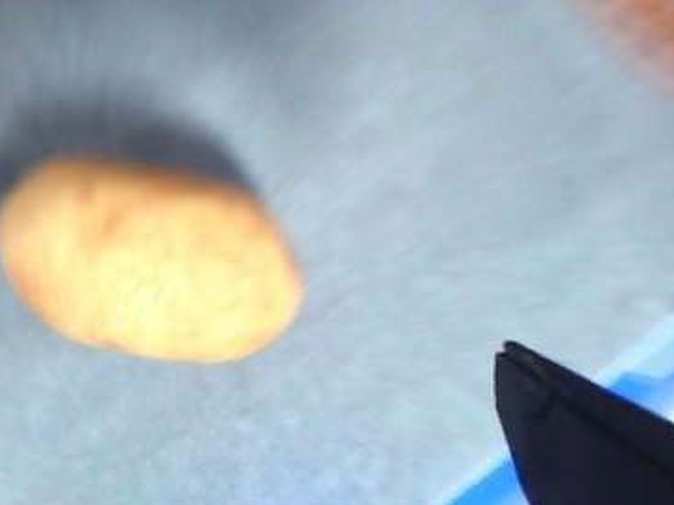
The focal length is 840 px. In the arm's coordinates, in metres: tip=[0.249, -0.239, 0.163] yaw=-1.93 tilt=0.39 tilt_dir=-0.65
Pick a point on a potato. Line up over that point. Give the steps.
Potato: pixel (147, 261)
Where the gripper would land: (178, 306)
Error right in the image ≈ -0.008 m
Error up in the image ≈ 0.012 m
Image right, in the arm's axes = (cos(yaw), sin(yaw)) = (cos(-1.93), sin(-1.93)) = (-0.352, -0.936)
Image up, in the arm's axes = (-sin(yaw), cos(yaw)) = (0.936, -0.352)
Move = error right * image right + error up * image up = -0.008 * (-0.352, -0.936) + 0.012 * (0.936, -0.352) = (0.014, 0.003) m
New position = tip + move = (0.249, -0.239) + (0.014, 0.003) = (0.263, -0.236) m
Length of the move = sqrt(0.014^2 + 0.003^2) = 0.014 m
Already lined up (within 0.02 m)? 0.014 < 0.02, so yes
